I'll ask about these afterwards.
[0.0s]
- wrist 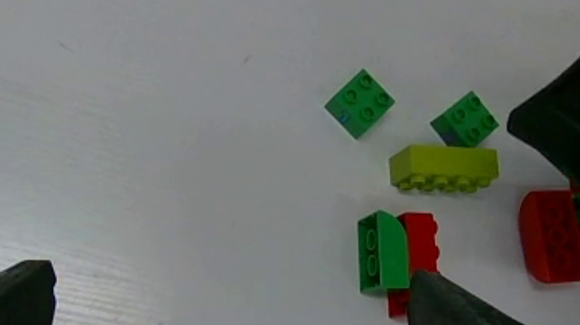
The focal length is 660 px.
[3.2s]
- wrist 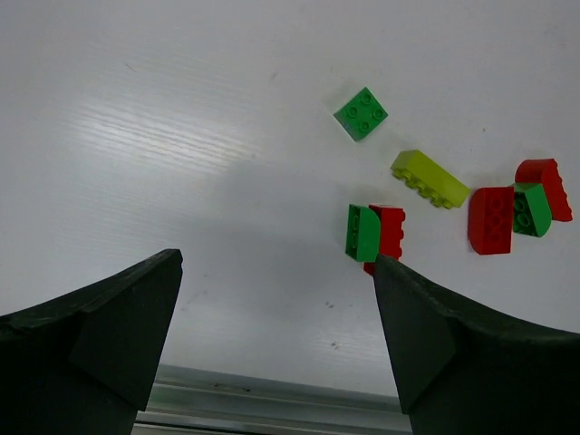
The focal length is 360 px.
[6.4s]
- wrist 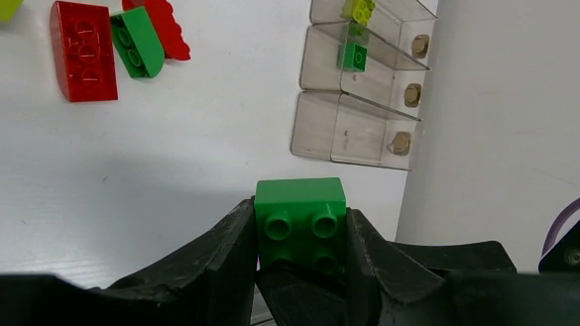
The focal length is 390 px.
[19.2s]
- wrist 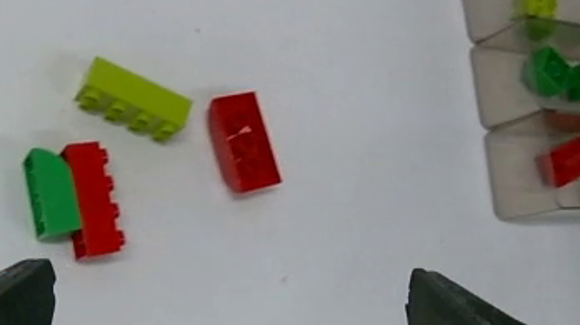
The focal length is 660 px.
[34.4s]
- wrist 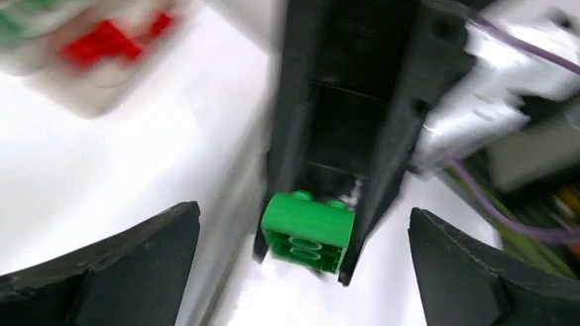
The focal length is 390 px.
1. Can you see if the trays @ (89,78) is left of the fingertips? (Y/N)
Y
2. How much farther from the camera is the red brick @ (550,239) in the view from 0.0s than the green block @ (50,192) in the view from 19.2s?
88 millimeters
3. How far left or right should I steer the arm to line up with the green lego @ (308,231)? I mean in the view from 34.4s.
right: 3 millimeters
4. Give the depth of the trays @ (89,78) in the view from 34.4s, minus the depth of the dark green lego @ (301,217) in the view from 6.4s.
309 millimeters
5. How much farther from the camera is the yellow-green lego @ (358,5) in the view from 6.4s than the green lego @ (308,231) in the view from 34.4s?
345 millimeters
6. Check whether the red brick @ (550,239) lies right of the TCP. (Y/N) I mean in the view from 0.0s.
Y
